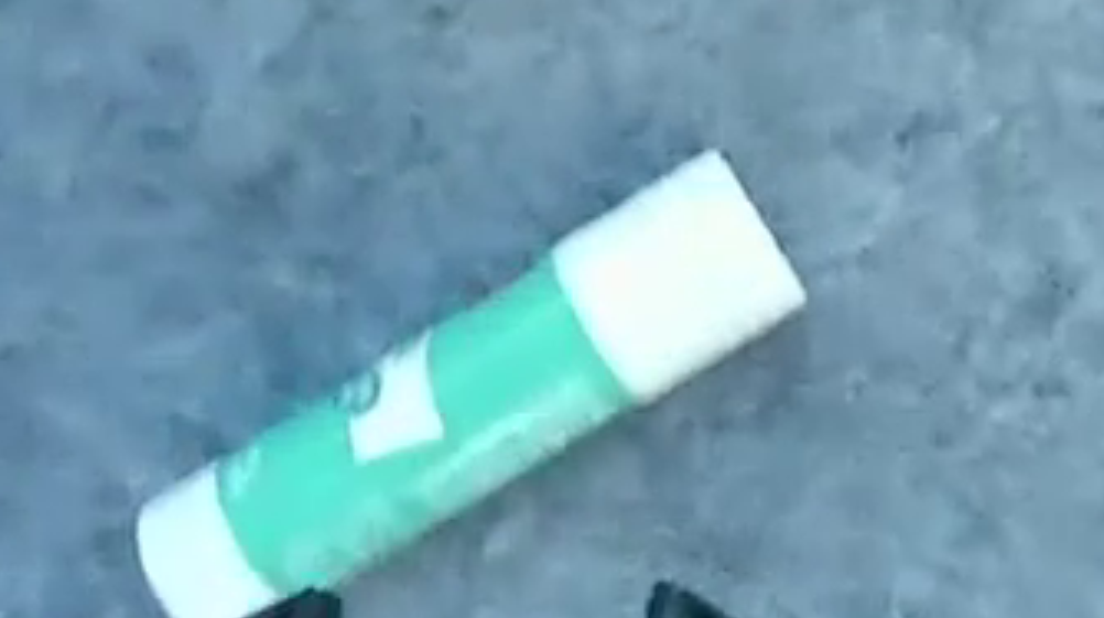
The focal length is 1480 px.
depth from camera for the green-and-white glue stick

16.1 cm.

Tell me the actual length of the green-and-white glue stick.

8.2 cm.

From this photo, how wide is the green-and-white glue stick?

2.0 cm.

